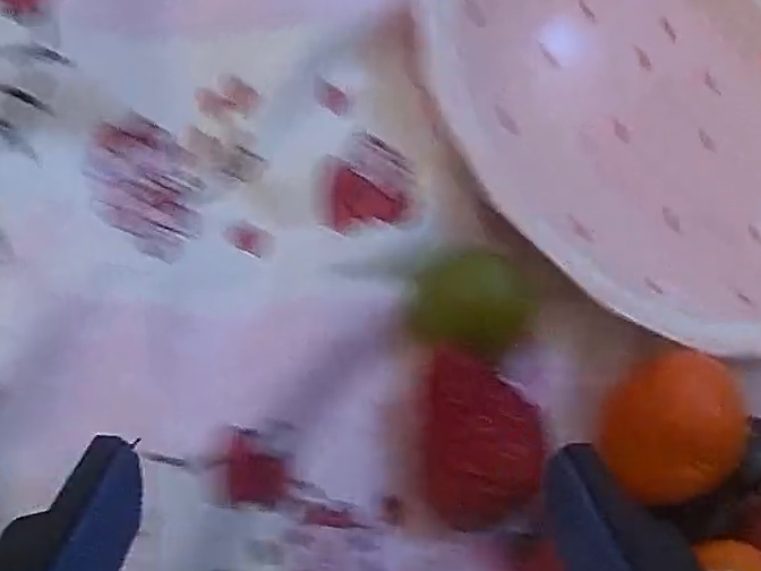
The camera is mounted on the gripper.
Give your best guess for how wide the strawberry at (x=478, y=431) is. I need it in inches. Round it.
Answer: It measures about 1 in.
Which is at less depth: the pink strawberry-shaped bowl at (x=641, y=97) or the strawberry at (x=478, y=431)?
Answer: Looks like the strawberry.
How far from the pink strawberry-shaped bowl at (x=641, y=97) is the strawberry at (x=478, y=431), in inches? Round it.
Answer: I'd say 6 in.
